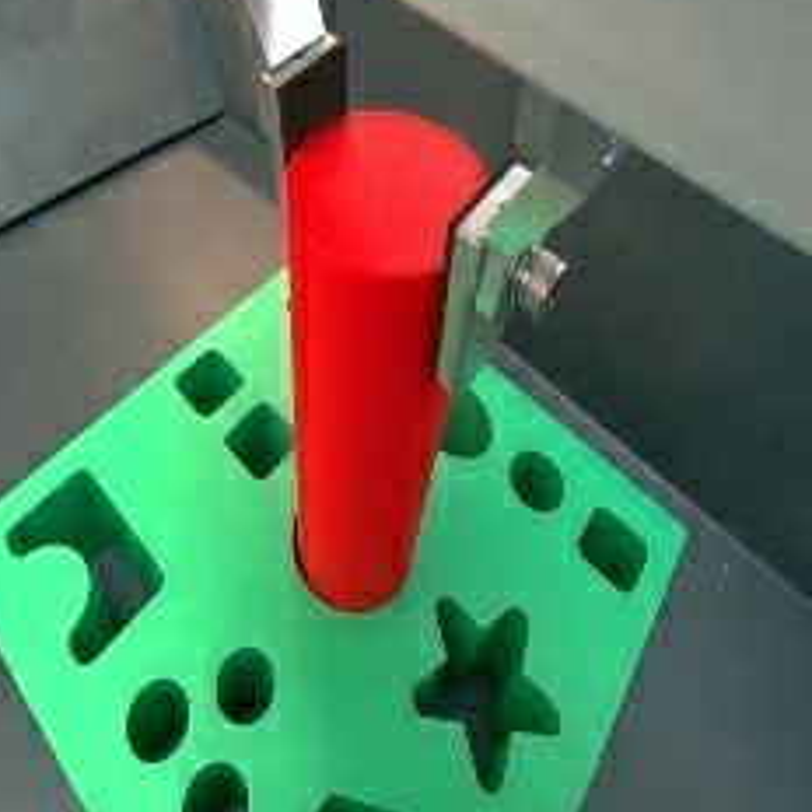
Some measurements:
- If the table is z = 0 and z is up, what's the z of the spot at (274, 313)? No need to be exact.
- 2 inches.
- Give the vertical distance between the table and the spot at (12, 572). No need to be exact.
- 2 inches.
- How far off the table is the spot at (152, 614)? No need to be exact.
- 2 inches.
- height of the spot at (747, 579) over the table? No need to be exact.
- 0 inches.
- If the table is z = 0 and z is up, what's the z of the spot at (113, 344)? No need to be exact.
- 0 inches.
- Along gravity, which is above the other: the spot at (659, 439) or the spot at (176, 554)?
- The spot at (176, 554).
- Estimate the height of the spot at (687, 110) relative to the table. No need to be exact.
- 9 inches.
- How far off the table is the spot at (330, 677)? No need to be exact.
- 2 inches.
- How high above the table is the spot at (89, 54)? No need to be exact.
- 2 inches.
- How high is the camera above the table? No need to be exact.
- 10 inches.
